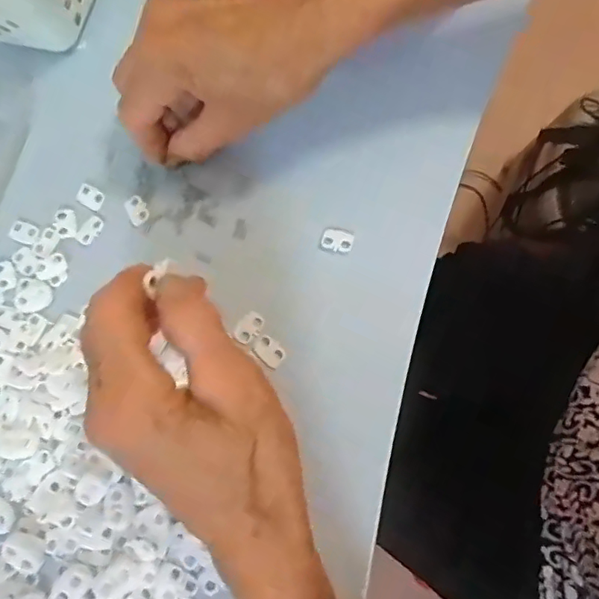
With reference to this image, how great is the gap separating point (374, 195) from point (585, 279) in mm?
321

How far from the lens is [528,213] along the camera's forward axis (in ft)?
2.443

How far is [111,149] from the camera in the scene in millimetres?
334

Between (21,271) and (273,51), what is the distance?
0.200 metres

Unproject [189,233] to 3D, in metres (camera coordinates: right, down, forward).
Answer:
(-0.066, -0.039, 0.323)

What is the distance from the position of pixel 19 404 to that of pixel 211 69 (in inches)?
8.09

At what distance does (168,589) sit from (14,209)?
23.5cm

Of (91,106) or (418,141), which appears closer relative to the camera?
(418,141)

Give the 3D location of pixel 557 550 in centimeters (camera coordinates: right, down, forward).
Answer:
(17.7, 17.2, 37.3)

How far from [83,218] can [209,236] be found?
78mm

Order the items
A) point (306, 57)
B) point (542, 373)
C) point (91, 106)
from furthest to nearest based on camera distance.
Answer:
point (542, 373) → point (91, 106) → point (306, 57)

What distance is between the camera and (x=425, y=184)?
0.304 metres

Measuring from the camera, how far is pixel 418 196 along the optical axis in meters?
0.305

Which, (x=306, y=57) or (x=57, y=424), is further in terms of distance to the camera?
(x=57, y=424)

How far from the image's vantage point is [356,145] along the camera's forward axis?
308mm

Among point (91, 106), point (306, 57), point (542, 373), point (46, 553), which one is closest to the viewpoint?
point (306, 57)

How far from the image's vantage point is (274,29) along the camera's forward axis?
243mm

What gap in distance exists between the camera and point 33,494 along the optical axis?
293 millimetres

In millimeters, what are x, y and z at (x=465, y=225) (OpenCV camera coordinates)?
(340, -151, 1092)

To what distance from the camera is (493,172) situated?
106.2 cm

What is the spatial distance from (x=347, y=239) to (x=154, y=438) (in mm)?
163

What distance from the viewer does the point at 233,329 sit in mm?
306

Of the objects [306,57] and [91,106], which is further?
[91,106]
